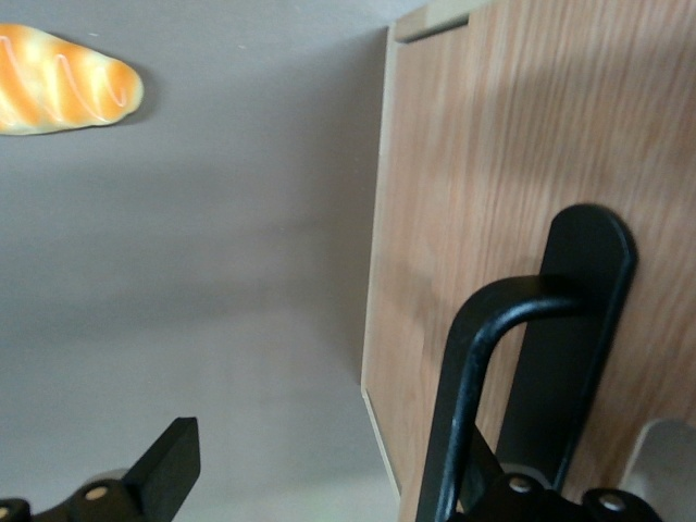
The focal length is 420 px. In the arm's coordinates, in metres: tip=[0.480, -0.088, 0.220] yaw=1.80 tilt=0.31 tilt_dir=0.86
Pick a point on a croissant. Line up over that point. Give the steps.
Croissant: pixel (59, 86)
Spot straight below the gripper: (287, 227)
Offset right in the image ≈ -0.137 m
Offset up in the image ≈ 0.113 m
Image right, in the arm's axes = (cos(yaw), sin(yaw)) = (cos(1.80), sin(1.80)) = (-0.227, 0.974)
Image up, in the arm's axes = (-sin(yaw), cos(yaw)) = (-0.974, -0.227)
Move = offset right * image right + offset up * image up = -0.137 * (-0.227, 0.974) + 0.113 * (-0.974, -0.227) = (-0.079, -0.159) m
New position = tip + move = (0.480, -0.088) + (-0.079, -0.159) = (0.401, -0.247) m
Distance to move = sqrt((-0.079)^2 + (-0.159)^2) = 0.178 m
Lined up to begin with (within 0.02 m)? 0.178 >= 0.02, so no
